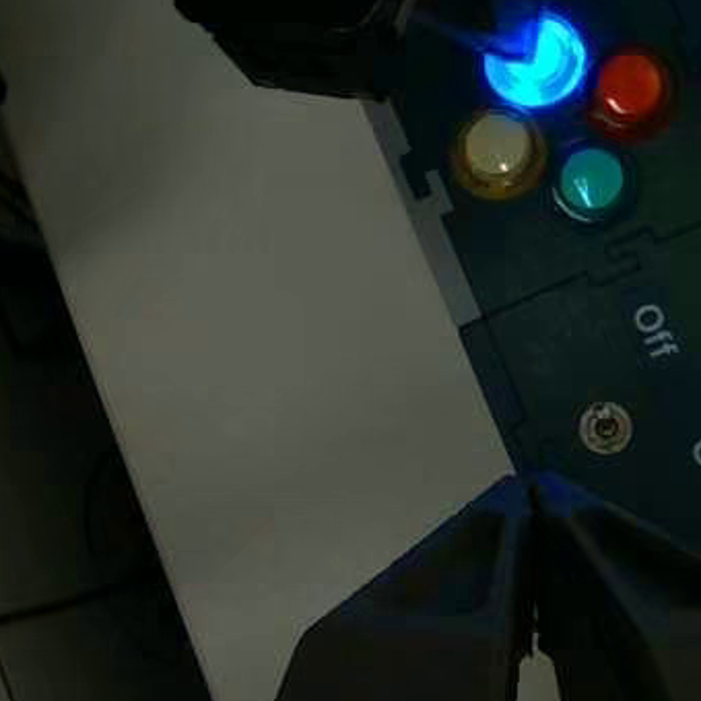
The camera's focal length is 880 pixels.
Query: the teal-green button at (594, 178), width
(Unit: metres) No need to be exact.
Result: 0.02 m
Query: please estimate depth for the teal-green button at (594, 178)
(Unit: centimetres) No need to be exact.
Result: 28 cm
